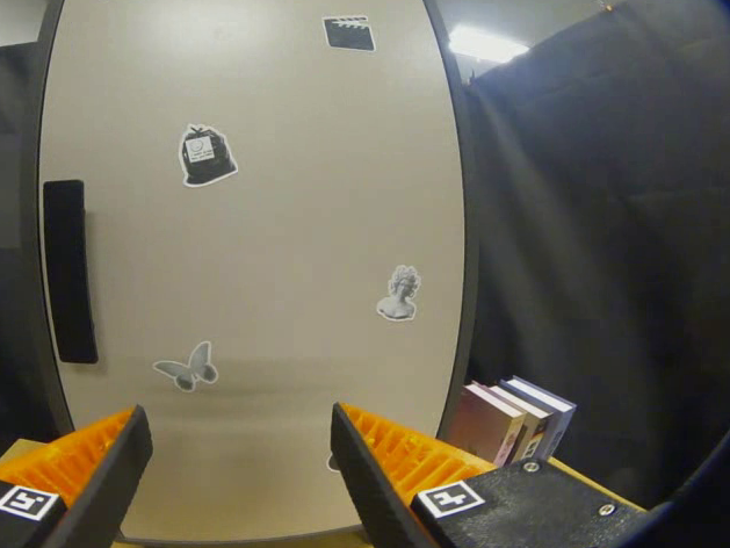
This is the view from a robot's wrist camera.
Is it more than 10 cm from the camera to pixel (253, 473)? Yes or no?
Yes.

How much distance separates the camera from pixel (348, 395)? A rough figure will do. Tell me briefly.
It's roughly 31 cm from the lens.

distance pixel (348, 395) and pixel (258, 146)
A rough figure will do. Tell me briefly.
Around 24 cm, point to point.

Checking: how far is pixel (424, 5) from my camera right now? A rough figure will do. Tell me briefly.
27 cm.

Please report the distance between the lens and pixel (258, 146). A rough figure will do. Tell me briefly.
Estimated at 24 cm.

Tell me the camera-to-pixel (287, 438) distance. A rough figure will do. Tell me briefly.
Close to 30 cm.

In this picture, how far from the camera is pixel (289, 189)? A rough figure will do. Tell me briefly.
Roughly 26 cm.

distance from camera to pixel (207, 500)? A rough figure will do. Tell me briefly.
Roughly 29 cm.

